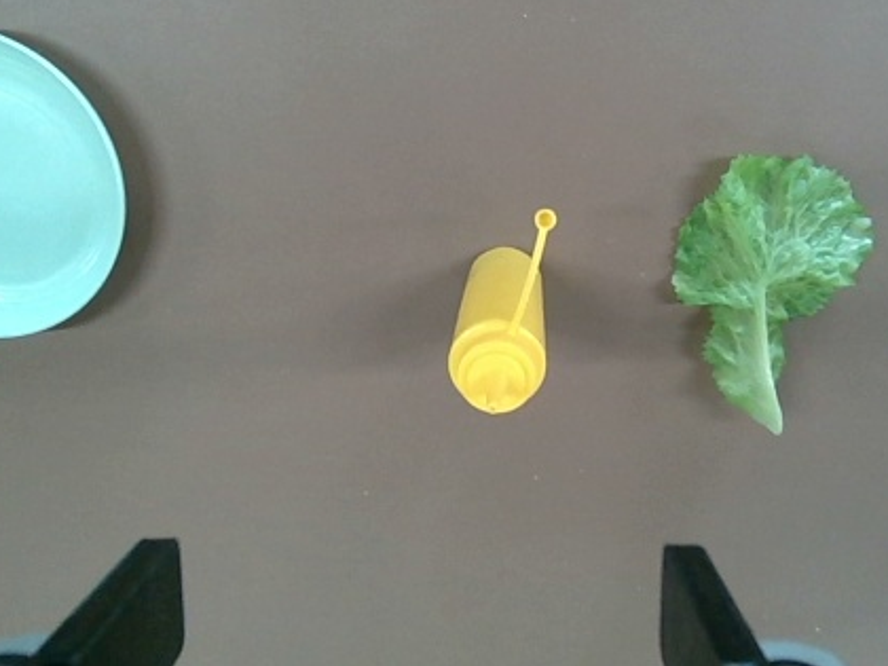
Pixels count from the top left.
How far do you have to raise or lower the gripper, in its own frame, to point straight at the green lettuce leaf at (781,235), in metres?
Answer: The gripper should go 0.039 m up.
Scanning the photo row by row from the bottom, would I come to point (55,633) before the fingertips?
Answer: Yes.
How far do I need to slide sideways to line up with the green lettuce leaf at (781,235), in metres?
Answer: It comes to 0.197 m to the right.
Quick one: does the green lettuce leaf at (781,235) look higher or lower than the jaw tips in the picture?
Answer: The green lettuce leaf at (781,235) is higher in the picture.
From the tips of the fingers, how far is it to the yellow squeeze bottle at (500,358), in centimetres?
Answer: 22.6 cm.
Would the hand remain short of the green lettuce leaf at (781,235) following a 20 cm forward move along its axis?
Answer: yes
